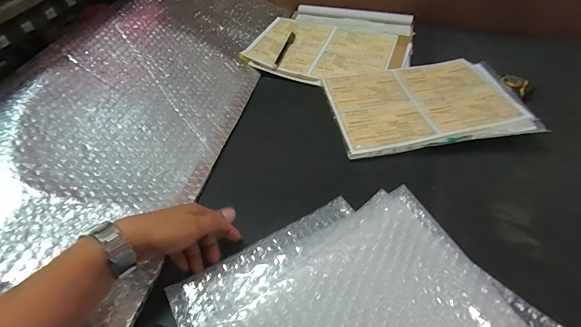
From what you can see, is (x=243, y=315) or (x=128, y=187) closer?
(x=243, y=315)

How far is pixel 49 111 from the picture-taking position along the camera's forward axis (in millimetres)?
486

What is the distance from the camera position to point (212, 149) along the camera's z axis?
0.546 meters

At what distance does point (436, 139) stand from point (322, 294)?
13.42 inches

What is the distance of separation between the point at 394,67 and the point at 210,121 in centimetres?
38.0

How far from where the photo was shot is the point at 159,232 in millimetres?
344

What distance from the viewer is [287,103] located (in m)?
0.623

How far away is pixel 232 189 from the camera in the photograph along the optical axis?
0.507 m

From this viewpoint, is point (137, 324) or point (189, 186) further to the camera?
point (189, 186)

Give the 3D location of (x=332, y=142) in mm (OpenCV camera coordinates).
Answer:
(67, -33, 549)

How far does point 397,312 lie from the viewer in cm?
30.5

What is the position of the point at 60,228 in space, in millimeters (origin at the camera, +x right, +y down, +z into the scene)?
(-267, 75, 398)

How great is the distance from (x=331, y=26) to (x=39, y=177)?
0.656 m

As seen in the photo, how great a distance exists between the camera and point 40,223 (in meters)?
0.391

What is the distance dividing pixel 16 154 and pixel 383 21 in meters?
0.748

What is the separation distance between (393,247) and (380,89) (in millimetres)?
385

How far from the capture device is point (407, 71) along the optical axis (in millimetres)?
679

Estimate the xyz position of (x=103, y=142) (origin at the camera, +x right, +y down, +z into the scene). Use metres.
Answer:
(-0.268, -0.031, 0.491)

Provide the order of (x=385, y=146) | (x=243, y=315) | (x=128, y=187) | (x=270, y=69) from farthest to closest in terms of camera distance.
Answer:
(x=270, y=69)
(x=385, y=146)
(x=128, y=187)
(x=243, y=315)

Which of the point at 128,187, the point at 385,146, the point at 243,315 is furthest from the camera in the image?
the point at 385,146

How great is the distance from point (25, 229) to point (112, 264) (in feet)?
0.480

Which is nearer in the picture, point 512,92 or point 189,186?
point 189,186

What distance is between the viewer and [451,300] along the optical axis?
1.023 ft
